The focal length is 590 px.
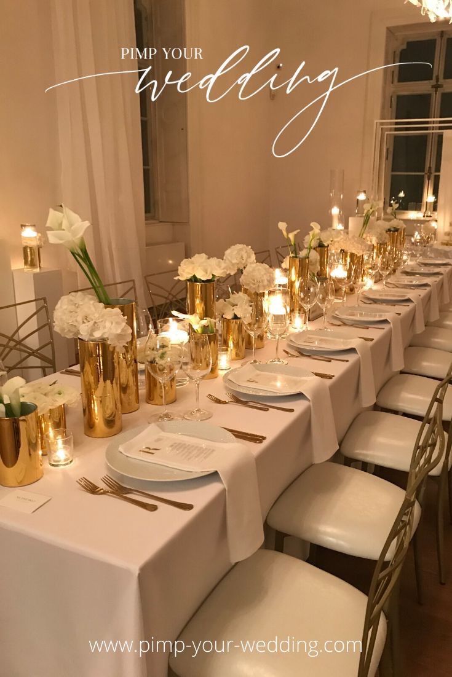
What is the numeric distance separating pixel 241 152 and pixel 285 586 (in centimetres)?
625

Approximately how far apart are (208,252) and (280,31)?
10.0 ft

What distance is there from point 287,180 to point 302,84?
1.18 m

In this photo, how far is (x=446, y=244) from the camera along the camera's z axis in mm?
5707

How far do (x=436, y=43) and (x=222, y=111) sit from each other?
2798 millimetres

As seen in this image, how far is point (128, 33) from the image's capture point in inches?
192

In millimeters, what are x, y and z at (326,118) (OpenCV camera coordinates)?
(1238, -2723, 7230)

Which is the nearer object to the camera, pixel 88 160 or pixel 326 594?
pixel 326 594

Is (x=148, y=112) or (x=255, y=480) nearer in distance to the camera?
(x=255, y=480)

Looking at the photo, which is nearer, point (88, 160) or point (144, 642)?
point (144, 642)

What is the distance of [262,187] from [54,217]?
6.49 metres

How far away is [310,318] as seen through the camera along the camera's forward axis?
2.74 m

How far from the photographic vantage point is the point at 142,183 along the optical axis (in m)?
5.21

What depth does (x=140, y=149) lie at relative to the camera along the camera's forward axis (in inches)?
203

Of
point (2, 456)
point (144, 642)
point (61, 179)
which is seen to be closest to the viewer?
point (144, 642)

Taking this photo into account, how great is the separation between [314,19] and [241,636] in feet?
24.3

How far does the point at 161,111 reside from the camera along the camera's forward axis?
6012mm

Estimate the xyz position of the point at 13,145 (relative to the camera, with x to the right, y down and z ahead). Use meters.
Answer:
(-1.48, -1.35, 4.08)

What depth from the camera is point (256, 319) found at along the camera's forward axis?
2.13 meters

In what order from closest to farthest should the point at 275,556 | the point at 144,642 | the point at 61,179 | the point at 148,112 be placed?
the point at 144,642 < the point at 275,556 < the point at 61,179 < the point at 148,112

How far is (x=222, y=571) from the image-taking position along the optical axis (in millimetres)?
1350

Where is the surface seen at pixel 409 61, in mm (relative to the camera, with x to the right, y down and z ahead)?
(2233, -3376, 7133)

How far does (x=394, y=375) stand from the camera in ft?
10.3
